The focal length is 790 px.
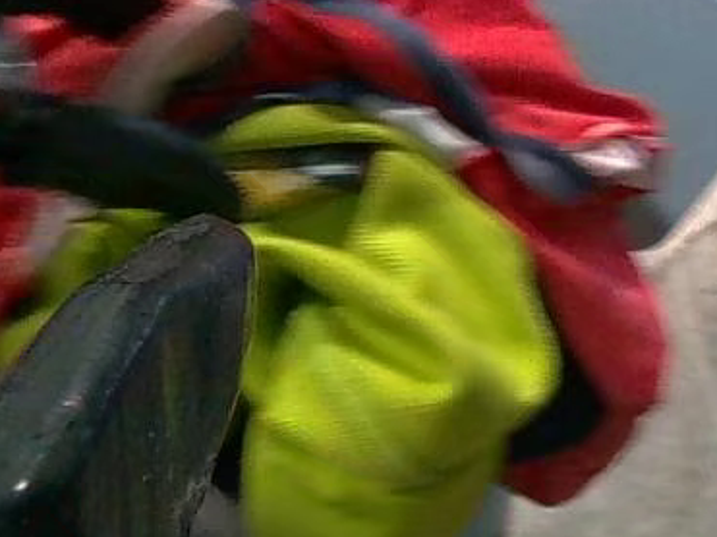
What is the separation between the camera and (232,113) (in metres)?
0.262

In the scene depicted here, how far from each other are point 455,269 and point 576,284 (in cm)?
4.9

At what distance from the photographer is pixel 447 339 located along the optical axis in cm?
21.3

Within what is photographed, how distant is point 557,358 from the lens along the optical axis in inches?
10.62

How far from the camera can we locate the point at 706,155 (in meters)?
0.404

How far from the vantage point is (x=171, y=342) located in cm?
7.6

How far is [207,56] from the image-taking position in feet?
0.816

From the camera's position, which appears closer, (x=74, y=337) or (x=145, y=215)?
(x=74, y=337)

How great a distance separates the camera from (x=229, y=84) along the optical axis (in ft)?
0.866

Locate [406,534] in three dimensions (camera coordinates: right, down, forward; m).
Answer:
(0.015, 0.078, 0.237)

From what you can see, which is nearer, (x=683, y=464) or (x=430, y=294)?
(x=430, y=294)

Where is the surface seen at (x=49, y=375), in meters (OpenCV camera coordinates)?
(-0.025, 0.008, 0.067)

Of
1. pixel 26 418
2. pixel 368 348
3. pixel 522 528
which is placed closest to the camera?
pixel 26 418

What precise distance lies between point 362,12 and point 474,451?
0.465 ft

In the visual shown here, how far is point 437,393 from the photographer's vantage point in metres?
0.211

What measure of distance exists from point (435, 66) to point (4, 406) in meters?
0.202

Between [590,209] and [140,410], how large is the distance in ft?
0.727

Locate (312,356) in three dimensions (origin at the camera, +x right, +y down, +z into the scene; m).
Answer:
(-0.012, 0.025, 0.227)

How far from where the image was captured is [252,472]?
0.232 metres

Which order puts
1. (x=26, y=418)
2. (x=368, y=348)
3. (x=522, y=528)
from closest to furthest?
(x=26, y=418) < (x=368, y=348) < (x=522, y=528)

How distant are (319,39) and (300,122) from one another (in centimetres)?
2.9

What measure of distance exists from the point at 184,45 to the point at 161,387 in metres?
0.188

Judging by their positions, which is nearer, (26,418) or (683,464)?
(26,418)
